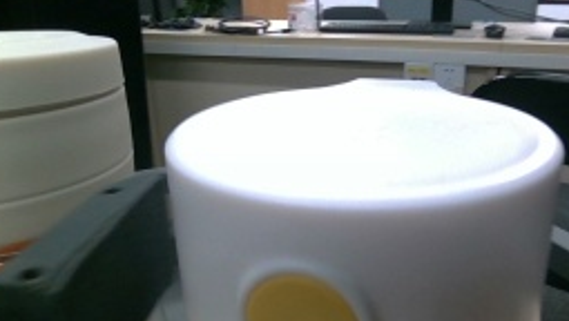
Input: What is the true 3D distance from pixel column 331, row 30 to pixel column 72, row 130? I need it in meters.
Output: ~1.542 meters
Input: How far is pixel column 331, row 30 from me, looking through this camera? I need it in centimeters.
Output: ~160.4 centimeters
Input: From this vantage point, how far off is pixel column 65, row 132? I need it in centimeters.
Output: ~13.6 centimeters
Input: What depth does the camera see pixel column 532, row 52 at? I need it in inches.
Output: ~49.5 inches
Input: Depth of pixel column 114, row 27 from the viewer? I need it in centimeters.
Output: ~138.0 centimeters
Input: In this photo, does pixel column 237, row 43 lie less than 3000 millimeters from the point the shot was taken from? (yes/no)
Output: yes
